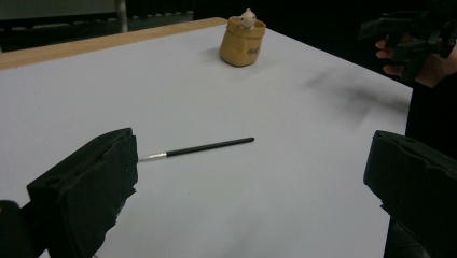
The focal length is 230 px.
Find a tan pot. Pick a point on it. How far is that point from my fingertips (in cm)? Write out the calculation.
Where the fingertips would meet: pixel (248, 144), depth ≈ 11.4 cm
Tan pot: pixel (241, 41), depth ≈ 43.8 cm
Forward = object depth - fingertip depth = 43.8 - 11.4 = 32.4 cm
Right of the fingertips ≈ 1.5 cm
Down from the fingertips ≈ -17.2 cm
Distance = sqrt(forward^2 + right^2 + down^2) = sqrt(32.4^2 + 1.5^2 + (-17.2)^2) = 36.7 cm
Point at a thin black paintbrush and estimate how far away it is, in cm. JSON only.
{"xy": [161, 155], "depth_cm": 26.1}
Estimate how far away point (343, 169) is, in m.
0.300
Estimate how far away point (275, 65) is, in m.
0.514
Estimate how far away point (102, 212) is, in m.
0.069
